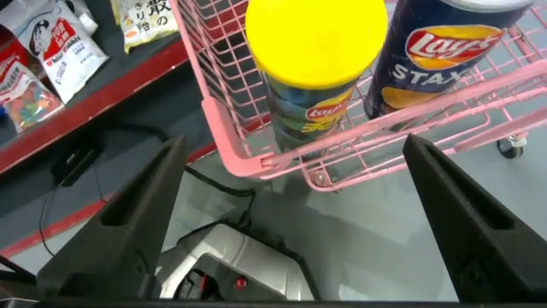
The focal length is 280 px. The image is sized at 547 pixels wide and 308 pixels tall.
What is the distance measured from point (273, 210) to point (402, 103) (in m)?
0.668

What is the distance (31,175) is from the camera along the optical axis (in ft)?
3.574

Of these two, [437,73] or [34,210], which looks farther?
[34,210]

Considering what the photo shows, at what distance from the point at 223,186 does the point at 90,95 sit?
474 millimetres

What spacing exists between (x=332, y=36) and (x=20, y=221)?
4.659 feet

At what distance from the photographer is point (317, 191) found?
0.838m

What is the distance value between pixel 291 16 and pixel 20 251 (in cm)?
149.7

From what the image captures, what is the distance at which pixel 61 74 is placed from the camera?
55.3 cm

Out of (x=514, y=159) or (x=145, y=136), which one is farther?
(x=145, y=136)

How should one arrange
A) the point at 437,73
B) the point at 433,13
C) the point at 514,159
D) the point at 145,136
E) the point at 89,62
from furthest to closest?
the point at 145,136, the point at 514,159, the point at 89,62, the point at 437,73, the point at 433,13

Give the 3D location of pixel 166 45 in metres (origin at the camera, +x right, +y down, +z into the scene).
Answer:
(-0.190, -0.208, 0.516)

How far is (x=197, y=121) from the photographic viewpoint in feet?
2.985

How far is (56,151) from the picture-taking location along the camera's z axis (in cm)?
105.3

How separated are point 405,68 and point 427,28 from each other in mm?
44

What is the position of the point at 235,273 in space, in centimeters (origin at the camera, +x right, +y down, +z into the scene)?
(-9.0, 30.9, 75.4)

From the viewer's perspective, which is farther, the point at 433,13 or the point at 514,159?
the point at 514,159

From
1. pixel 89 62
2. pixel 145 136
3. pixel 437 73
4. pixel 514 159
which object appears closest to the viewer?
pixel 437 73

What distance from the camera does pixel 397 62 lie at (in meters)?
0.201

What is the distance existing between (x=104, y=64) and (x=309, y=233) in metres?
0.668

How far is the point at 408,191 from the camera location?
77.2 centimetres

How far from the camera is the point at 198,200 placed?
948 mm

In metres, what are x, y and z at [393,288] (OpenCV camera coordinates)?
(0.339, 0.354, 0.760)

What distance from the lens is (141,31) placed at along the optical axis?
1.675ft
